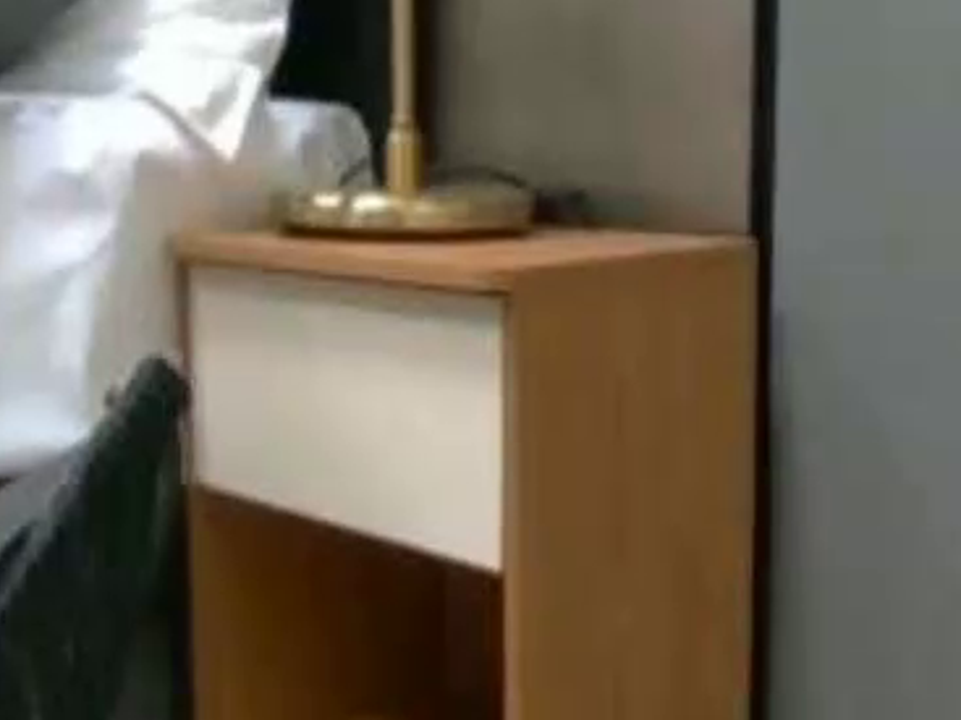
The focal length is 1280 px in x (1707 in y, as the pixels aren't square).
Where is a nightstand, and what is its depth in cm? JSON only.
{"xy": [472, 454], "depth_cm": 87.4}
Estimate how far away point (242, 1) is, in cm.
112.8
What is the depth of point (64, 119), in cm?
96.9
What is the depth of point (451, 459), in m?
0.89
